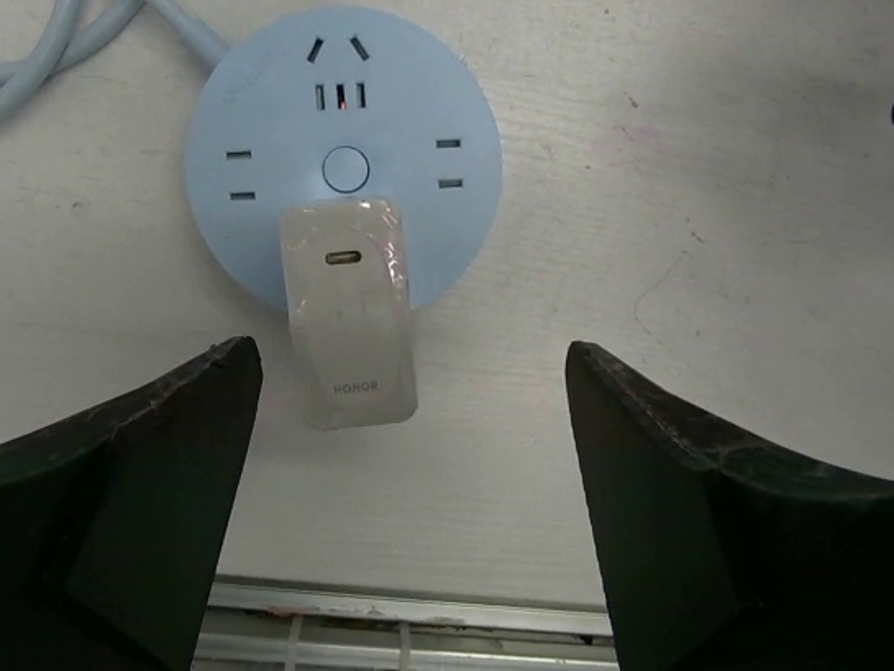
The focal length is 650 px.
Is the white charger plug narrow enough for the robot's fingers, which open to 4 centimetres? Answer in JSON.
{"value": true}
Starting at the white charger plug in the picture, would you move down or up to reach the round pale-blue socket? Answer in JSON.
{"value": "up"}
